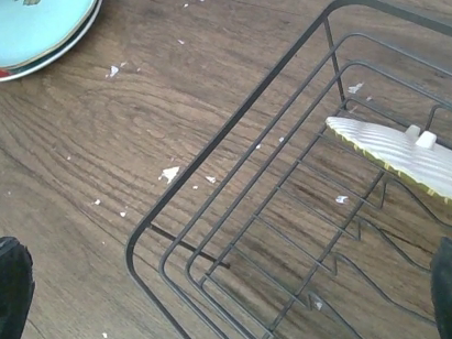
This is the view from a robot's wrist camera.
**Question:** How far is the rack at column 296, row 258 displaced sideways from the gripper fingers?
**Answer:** Right 2.1 inches.

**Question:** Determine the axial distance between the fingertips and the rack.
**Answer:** 7.4 inches.

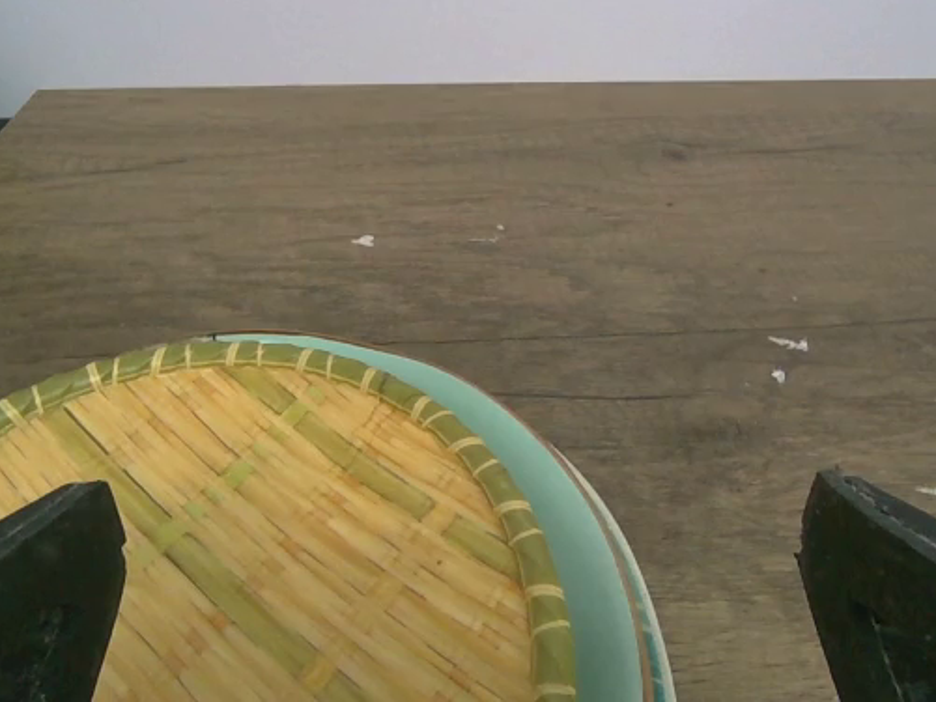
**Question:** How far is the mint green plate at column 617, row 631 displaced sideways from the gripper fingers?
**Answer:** Right 1.4 inches.

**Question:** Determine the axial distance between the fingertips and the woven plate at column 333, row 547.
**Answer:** 2.5 inches.

